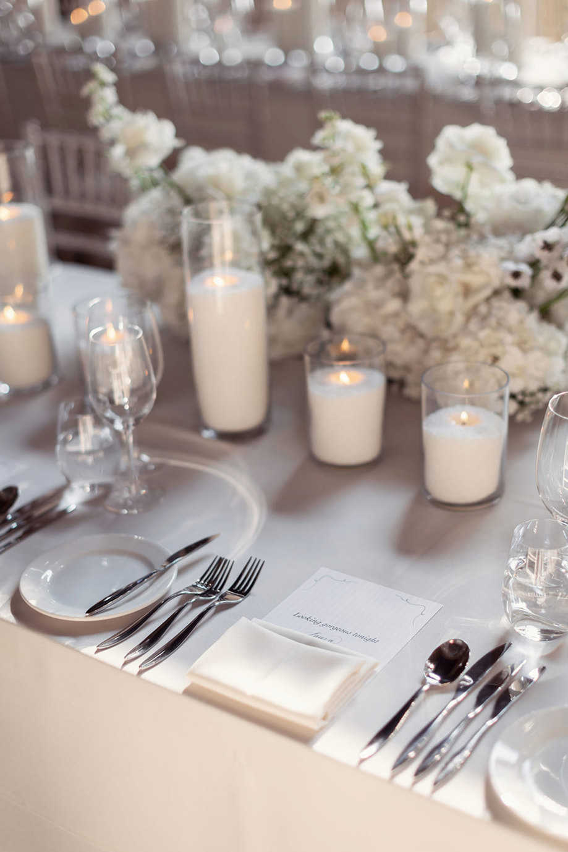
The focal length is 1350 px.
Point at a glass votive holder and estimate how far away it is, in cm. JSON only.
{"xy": [227, 317], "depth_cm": 145.1}
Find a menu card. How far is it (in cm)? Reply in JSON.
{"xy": [354, 614], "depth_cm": 118.8}
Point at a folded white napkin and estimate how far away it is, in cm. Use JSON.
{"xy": [279, 673], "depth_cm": 110.1}
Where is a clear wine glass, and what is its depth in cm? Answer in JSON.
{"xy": [123, 404], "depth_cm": 135.0}
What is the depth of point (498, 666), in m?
1.119
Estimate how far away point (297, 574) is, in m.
1.247
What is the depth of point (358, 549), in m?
1.283
